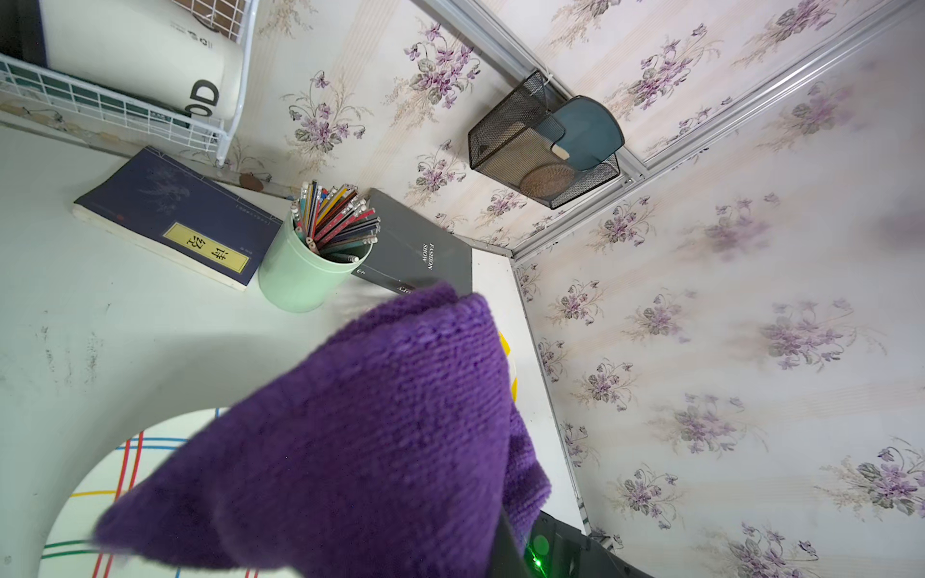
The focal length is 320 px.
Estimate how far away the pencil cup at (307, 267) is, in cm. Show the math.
True size ≈ 10.2 cm
Opposite edges: (269, 249), (339, 283)
Apparent size = √((339 - 269)² + (283 - 249)²) = 78 px
Distance from the camera = focal length · true size / apparent size = 320 · 10.2 / 78 = 41.8 cm
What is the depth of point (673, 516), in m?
0.71
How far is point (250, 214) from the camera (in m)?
0.50
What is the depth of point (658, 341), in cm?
76.4
